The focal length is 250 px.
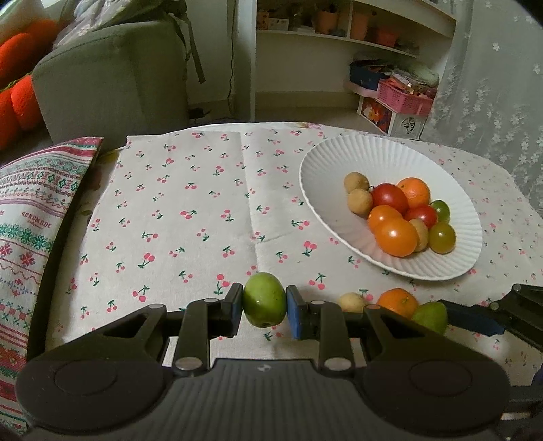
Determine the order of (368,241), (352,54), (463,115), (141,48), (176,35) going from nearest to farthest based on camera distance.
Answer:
(368,241), (141,48), (176,35), (463,115), (352,54)

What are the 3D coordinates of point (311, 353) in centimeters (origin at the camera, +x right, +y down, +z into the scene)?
(3.5, 8.9, 16.8)

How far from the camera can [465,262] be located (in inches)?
6.74

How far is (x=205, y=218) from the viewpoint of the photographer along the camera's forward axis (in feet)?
0.821

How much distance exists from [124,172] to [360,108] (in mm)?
1349

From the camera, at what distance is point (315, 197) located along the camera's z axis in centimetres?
21.9

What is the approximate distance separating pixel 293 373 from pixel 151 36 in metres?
0.496

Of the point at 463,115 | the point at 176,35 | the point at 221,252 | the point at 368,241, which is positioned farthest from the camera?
the point at 463,115

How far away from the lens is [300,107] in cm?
126.1

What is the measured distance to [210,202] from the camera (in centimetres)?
26.6

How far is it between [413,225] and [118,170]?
1.149 ft

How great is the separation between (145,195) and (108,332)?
23.1cm

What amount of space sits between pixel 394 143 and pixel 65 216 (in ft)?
1.374

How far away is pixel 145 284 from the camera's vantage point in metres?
0.199

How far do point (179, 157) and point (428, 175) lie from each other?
0.329 metres

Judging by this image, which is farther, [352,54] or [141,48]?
[352,54]

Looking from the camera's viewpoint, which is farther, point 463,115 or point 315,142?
point 463,115

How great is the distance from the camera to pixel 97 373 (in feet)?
0.160

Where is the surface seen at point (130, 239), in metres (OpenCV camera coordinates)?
(-0.134, 0.007, 0.230)

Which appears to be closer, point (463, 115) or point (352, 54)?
point (463, 115)

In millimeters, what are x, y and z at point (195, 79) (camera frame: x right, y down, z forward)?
(-311, -699, 975)

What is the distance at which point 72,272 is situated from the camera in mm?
199

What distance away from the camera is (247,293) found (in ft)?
0.457
